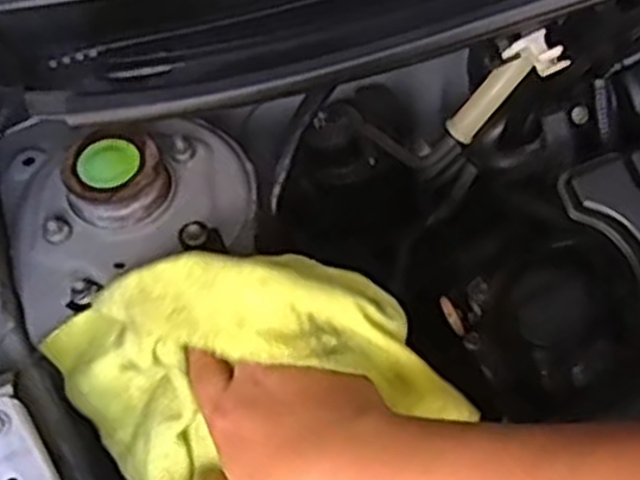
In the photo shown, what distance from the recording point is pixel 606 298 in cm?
55.7

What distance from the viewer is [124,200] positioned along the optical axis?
1.991 ft

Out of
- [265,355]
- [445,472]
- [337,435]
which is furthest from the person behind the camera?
[265,355]

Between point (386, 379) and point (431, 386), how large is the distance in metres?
0.03

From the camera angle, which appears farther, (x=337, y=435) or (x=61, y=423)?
(x=61, y=423)

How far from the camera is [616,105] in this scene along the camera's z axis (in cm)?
59.2

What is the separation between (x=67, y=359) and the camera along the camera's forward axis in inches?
22.99

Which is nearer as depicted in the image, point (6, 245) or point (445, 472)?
point (445, 472)

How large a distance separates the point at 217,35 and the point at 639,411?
361mm

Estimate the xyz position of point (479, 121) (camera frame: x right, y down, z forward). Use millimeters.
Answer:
(123, -91, 648)

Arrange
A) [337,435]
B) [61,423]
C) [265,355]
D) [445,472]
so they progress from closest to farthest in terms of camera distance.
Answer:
[445,472]
[337,435]
[265,355]
[61,423]

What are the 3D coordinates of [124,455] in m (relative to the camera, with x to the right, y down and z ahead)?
(-0.125, 0.140, 0.558)

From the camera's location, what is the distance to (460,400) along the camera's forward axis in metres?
0.52

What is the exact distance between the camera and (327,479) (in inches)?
15.92

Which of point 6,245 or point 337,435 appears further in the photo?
point 6,245

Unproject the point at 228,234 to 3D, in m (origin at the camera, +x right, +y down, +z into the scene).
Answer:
(-0.064, -0.002, 0.624)

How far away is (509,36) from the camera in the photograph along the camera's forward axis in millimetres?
536

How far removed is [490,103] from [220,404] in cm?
31.7

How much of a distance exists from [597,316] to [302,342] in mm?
214

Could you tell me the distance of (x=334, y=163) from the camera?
2.550 ft

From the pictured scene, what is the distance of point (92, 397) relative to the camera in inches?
22.45

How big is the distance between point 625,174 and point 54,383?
0.40 m

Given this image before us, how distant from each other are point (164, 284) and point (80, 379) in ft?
0.41
